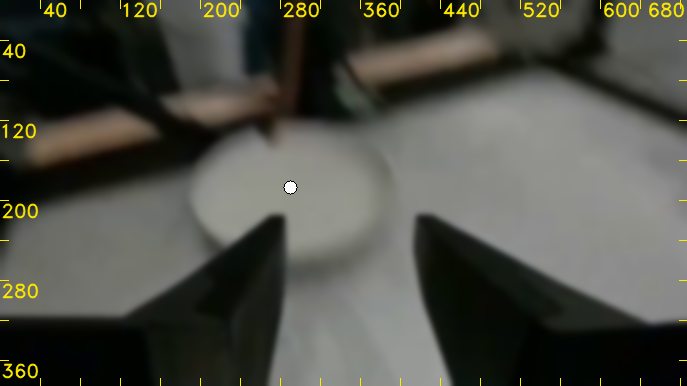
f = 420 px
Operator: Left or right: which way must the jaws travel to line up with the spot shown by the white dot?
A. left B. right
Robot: A
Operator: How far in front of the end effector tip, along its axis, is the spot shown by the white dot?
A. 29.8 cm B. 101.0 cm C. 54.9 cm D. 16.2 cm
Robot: A
